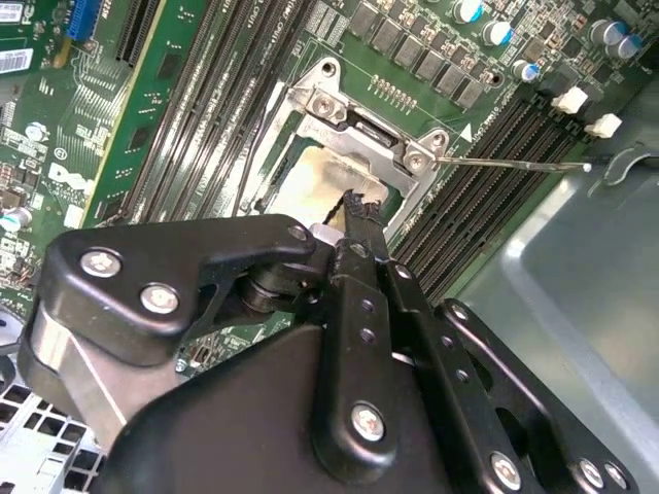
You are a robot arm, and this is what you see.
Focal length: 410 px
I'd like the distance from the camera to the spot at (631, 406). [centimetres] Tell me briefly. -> Maybe 12.7 cm.
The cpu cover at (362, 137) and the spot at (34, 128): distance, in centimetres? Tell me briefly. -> Around 13.5 cm.
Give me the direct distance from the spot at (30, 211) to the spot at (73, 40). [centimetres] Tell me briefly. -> Around 8.2 cm, point to point.
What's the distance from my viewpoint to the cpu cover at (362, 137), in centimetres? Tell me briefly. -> Roughly 17.1 cm from the viewpoint.
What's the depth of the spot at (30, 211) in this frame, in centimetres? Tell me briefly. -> About 18.7 cm.
